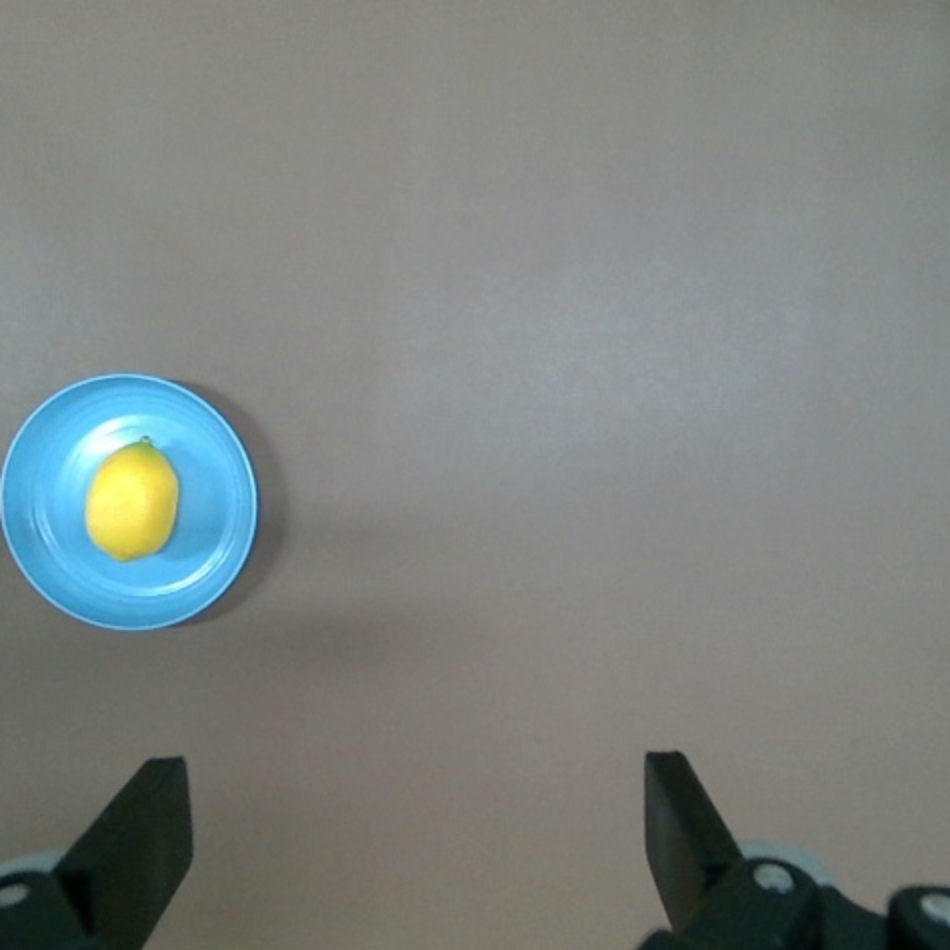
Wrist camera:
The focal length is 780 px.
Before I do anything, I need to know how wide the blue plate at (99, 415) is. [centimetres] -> 20.2 centimetres
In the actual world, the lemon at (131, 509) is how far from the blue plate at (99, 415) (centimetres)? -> 10.1 centimetres
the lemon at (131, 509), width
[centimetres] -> 7.8 centimetres
